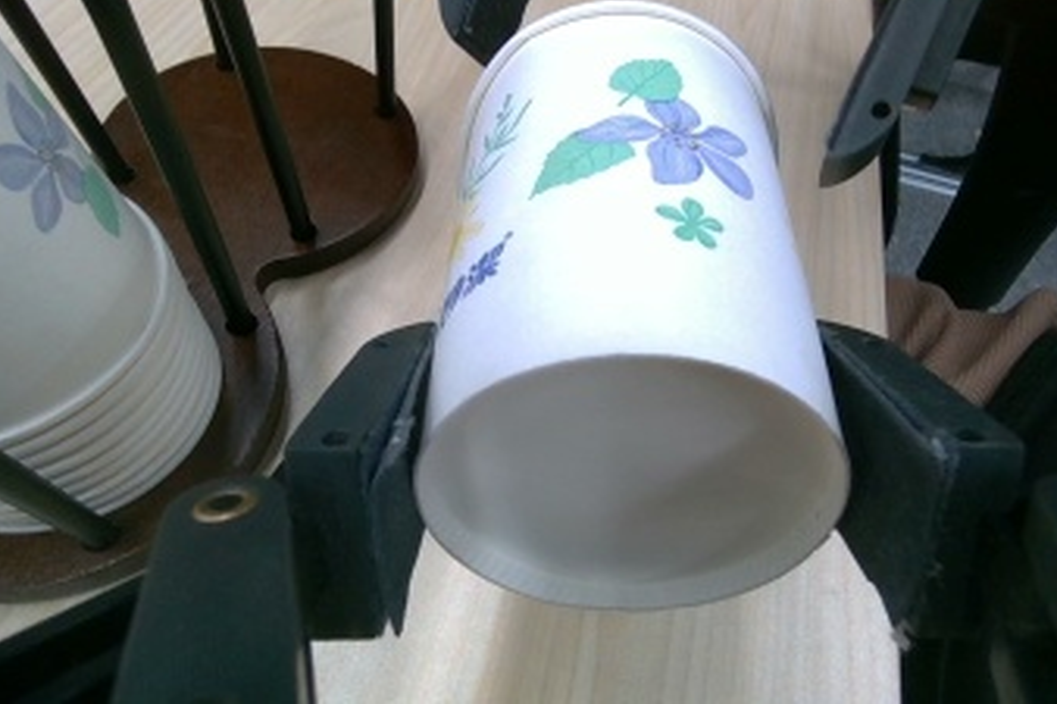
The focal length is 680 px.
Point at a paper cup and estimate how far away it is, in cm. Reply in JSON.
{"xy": [633, 474], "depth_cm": 7.2}
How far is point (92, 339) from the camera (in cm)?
12.9
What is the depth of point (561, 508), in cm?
7.7
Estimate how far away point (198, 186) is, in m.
0.15
